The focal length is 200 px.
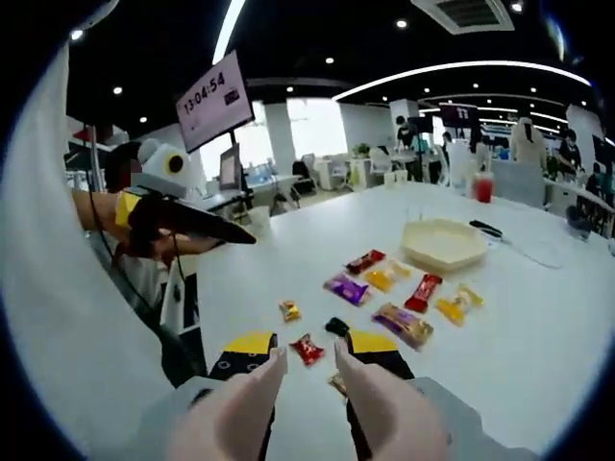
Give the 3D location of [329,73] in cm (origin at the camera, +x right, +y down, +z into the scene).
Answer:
(40.5, -376.6, 350.8)

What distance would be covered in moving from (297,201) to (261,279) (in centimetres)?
238.3

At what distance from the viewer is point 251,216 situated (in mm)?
640

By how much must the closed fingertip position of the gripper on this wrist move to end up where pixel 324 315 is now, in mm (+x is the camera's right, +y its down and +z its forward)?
(8, 62, 164)

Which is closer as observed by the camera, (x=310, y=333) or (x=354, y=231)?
(x=310, y=333)

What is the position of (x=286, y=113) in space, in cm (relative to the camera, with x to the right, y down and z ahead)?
(-63.5, -322.5, 454.0)

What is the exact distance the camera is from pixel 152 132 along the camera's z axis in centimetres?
313.0

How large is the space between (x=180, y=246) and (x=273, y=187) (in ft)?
5.767

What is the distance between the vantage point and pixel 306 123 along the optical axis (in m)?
4.825

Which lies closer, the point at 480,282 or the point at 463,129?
the point at 480,282

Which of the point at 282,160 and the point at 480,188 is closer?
the point at 480,188

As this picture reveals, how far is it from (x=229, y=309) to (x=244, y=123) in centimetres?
70.2

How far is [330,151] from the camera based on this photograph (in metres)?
5.317

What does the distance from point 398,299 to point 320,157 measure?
513.9 cm

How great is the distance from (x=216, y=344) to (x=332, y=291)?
8.31 inches

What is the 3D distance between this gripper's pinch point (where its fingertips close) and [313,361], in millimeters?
131

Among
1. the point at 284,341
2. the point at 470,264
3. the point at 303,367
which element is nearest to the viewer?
the point at 303,367

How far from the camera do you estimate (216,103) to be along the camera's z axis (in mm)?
685

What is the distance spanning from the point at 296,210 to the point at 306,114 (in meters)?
5.020

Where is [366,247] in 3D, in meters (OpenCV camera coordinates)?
(0.130, 0.022, 0.469)

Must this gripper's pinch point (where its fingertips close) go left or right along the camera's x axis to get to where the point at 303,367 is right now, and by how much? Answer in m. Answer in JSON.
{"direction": "left", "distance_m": 0.021}

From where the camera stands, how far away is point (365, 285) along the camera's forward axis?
12.45 inches

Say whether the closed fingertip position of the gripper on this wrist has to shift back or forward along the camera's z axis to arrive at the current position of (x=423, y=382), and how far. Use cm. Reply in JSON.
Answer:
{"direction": "back", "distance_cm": 7.5}

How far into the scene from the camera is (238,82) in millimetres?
584

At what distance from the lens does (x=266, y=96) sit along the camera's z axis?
13.500ft

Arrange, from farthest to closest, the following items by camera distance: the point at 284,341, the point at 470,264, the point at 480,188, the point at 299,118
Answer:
1. the point at 299,118
2. the point at 480,188
3. the point at 470,264
4. the point at 284,341

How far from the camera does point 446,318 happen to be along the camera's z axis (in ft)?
0.745
